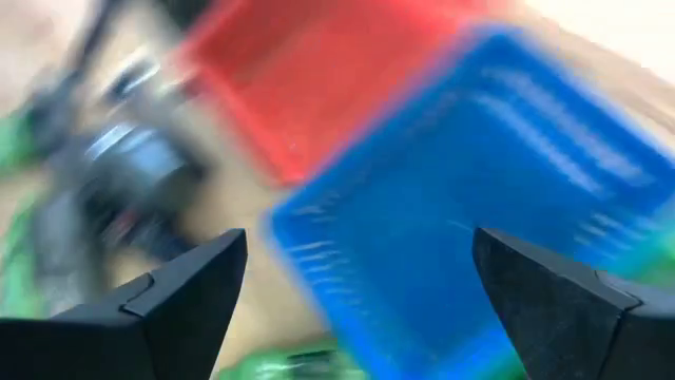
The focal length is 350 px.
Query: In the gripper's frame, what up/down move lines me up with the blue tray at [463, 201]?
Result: Down by 0.9 inches
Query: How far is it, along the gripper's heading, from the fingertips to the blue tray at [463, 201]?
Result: Roughly 3.8 inches
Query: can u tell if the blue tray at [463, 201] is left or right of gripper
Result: Right
